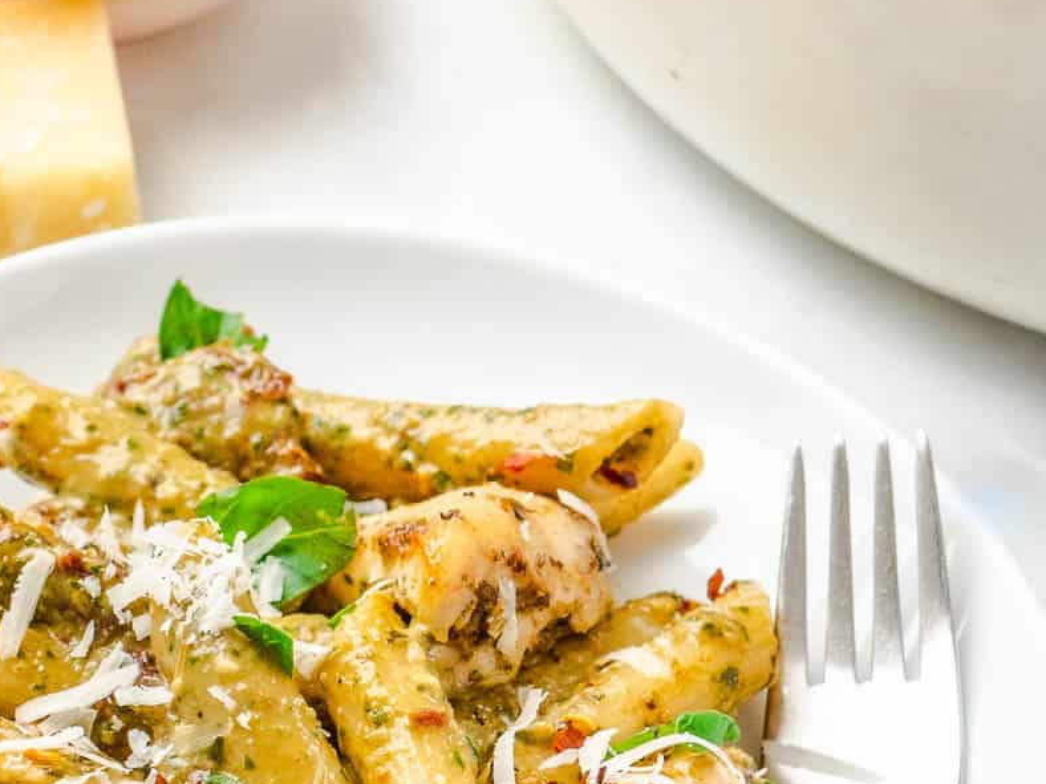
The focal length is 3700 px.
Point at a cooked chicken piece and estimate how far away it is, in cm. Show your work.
Pixel: (483, 573)
Edges: (343, 569), (607, 581)
Span in the image = √((607 − 343)² + (581 − 569)²) = 264 px
Actual span ≈ 3.5 cm
Distance from the camera = focal length × actual span / span in the image = 3700 × 3.5 / 264 = 49.1 cm
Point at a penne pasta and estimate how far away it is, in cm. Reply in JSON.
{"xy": [284, 772], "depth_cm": 47.3}
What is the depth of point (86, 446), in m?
0.51
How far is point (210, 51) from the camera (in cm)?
63.3
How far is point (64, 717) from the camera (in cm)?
48.1
